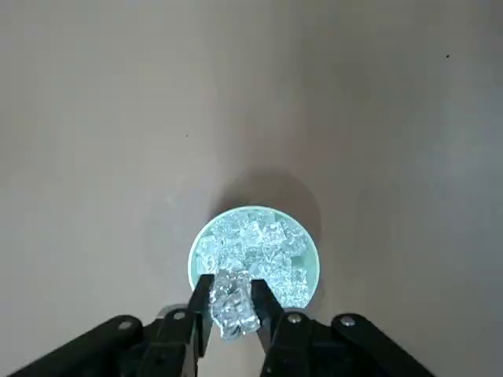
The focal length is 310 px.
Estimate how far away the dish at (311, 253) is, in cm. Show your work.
True size ≈ 12.9 cm
Edges: (194, 240), (319, 266)
Apparent size = √((319 − 194)² + (266 − 240)²) = 128 px
Depth = focal length × true size ÷ apparent size = 310 × 12.9 ÷ 128 = 31.2 cm
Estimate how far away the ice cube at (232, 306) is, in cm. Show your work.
True size ≈ 3.0 cm
Edges: (225, 269), (238, 335)
Apparent size = √((238 − 225)² + (335 − 269)²) = 67 px
Depth = focal length × true size ÷ apparent size = 310 × 3.0 ÷ 67 = 13.9 cm
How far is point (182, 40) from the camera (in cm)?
32.6
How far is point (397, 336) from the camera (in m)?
0.382
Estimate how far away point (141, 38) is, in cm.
32.6
